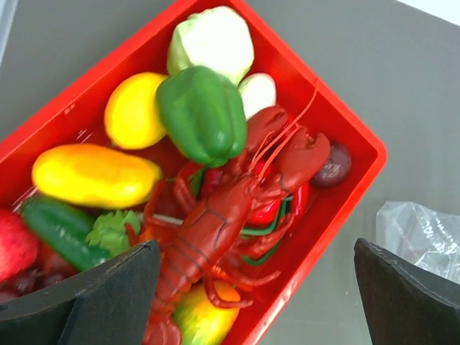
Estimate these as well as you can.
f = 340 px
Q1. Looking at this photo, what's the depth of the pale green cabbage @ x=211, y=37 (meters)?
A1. 0.324 m from the camera.

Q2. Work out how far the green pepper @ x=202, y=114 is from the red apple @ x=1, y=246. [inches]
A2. Somewhere around 8.2 in.

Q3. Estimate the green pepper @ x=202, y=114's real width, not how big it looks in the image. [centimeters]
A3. Just about 7.5 cm.

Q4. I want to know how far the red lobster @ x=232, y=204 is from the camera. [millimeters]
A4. I'd estimate 308 mm.

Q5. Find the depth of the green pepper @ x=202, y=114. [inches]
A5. Maybe 11.3 in.

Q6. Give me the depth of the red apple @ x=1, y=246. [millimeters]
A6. That's 284 mm.

